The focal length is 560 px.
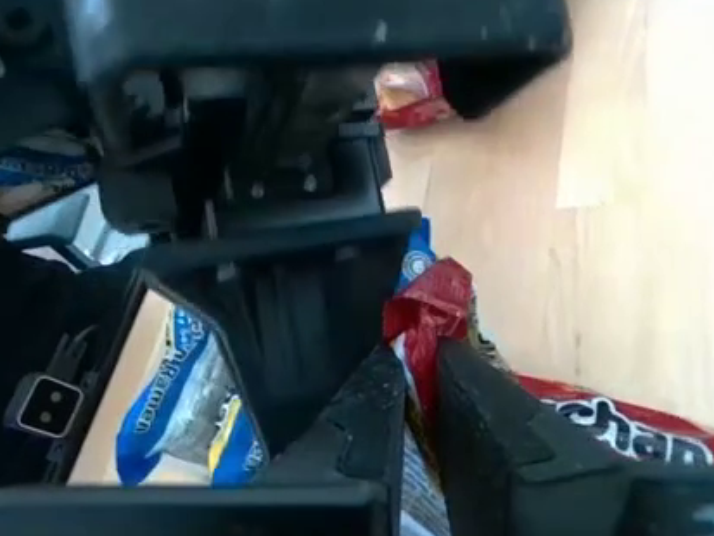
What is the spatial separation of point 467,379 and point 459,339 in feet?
0.064

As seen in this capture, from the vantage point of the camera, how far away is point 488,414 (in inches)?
2.89

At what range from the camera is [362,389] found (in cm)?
8.2

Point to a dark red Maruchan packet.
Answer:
(612, 427)

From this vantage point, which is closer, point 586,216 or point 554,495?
point 554,495

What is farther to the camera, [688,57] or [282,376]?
[688,57]

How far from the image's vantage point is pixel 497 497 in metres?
0.065

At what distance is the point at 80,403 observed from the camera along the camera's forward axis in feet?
1.559

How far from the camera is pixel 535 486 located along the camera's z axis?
0.056 meters

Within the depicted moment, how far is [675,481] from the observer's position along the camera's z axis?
0.035 m

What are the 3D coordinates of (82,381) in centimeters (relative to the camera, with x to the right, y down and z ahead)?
(-24.3, 10.0, 48.7)

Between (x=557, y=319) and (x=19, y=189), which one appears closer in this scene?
(x=19, y=189)

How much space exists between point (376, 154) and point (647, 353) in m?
0.231

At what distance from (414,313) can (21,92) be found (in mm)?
89

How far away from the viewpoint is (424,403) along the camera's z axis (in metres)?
0.098

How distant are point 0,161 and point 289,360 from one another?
7.4cm

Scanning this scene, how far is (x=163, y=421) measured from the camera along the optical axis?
290 mm

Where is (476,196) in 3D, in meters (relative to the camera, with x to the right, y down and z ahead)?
(0.086, -0.051, 0.404)
